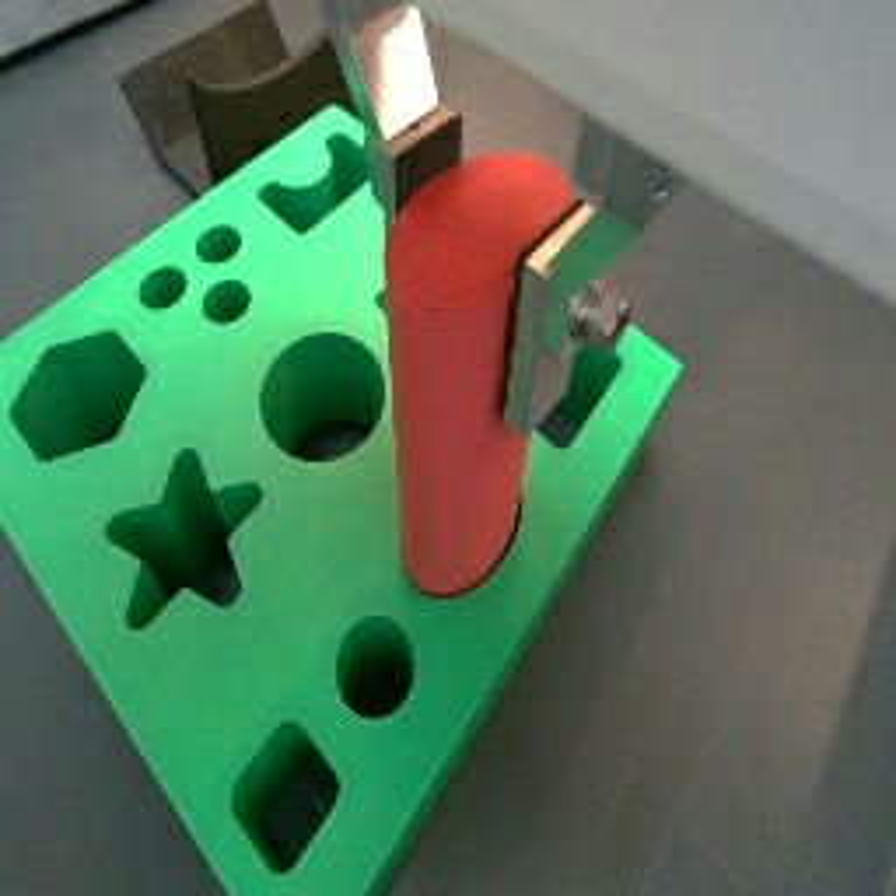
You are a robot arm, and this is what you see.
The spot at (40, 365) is 5cm above the table.
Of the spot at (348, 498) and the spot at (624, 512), the spot at (624, 512) is lower.
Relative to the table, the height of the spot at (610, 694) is 0cm.
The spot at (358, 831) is 5cm above the table.
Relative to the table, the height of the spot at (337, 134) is 5cm.
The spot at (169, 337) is 5cm above the table.
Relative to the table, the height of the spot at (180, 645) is 5cm.
